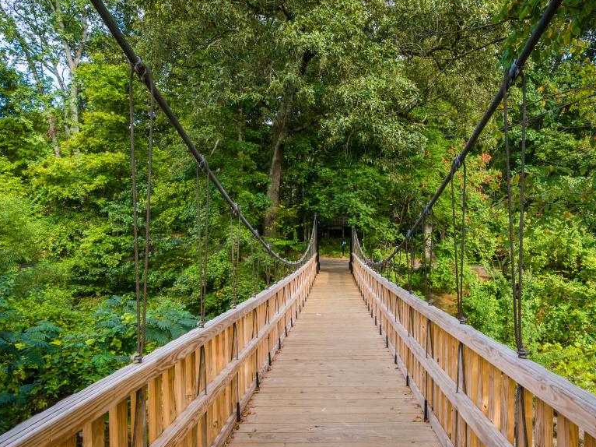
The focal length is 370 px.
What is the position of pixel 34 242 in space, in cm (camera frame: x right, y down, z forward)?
(-690, 51, 932)

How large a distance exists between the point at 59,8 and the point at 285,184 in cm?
1083

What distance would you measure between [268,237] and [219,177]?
2027 millimetres

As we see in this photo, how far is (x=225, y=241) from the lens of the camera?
383 inches

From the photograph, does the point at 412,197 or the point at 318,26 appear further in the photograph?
the point at 412,197

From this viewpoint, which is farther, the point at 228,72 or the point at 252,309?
the point at 228,72

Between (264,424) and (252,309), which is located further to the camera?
(252,309)

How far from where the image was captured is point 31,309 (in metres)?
5.23

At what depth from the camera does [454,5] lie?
672 cm

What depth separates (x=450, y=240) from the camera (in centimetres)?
1036

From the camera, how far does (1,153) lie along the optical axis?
12.1 metres

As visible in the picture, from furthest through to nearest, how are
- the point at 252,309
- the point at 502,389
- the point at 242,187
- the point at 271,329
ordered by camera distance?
the point at 242,187, the point at 271,329, the point at 252,309, the point at 502,389

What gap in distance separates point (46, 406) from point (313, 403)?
7.26 feet

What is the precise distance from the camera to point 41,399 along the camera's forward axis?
2.88m

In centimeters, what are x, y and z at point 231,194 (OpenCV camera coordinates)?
(-177, -75, 965)

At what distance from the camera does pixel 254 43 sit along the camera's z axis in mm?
8176

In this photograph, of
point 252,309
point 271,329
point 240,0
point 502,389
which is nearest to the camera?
point 502,389

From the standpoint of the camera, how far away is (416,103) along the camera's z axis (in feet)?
31.1

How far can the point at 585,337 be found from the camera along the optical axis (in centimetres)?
729

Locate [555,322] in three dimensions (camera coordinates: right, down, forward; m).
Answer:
(5.15, 1.99, 7.52)

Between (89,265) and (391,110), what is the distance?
370 inches

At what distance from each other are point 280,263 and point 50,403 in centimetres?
828

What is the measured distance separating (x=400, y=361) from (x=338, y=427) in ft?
4.58
